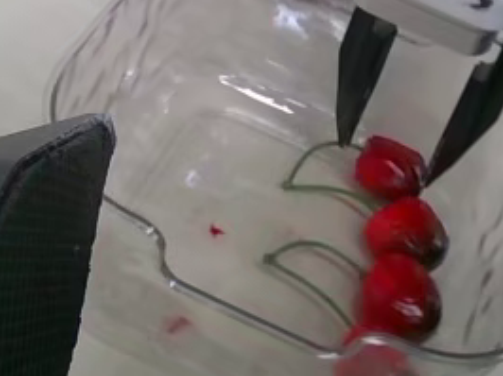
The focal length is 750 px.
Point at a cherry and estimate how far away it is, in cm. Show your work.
Pixel: (405, 225)
Opposite edges: (367, 221), (445, 238)
Size in pixels = sqrt((445 - 367)^2 + (238 - 221)^2) = 80 px
True size: about 2.9 cm
Distance from the camera = focal length * true size / size in pixels = 750 * 2.9 / 80 = 27.2 cm
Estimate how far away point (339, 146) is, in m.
0.321
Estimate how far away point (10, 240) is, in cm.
6.9
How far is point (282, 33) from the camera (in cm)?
36.2
